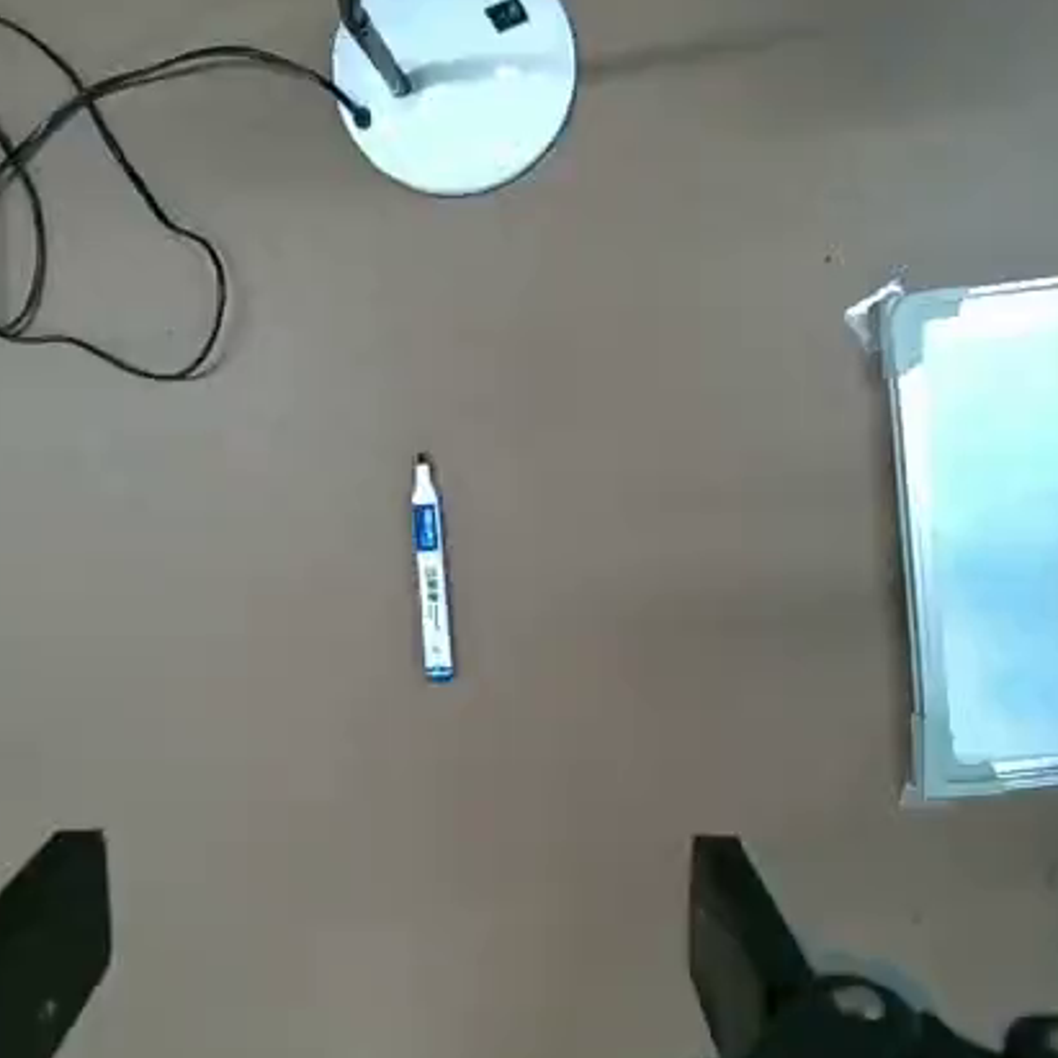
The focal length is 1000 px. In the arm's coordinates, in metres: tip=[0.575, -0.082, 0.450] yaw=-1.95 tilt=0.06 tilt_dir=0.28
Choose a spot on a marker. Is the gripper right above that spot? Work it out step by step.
Marker: pixel (428, 500)
Where the gripper would land: (486, 554)
Error right in the picture ≈ -0.033 m
Error up in the picture ≈ 0.032 m
Picture right, in the arm's axes = (cos(yaw), sin(yaw)) = (cos(-1.95), sin(-1.95)) = (-0.370, -0.929)
Picture up, in the arm's axes = (-sin(yaw), cos(yaw)) = (0.929, -0.370)
Move = error right × picture right + error up × picture up = -0.033 × (-0.370, -0.929) + 0.032 × (0.929, -0.370) = (0.042, 0.019) m
Target = tip + move = (0.575, -0.082) + (0.042, 0.019) = (0.617, -0.063) m
Distance to move = √(0.042² + 0.019²) = 0.046 m
Lined up (within 0.02 m)? 0.046 ≥ 0.02, so no
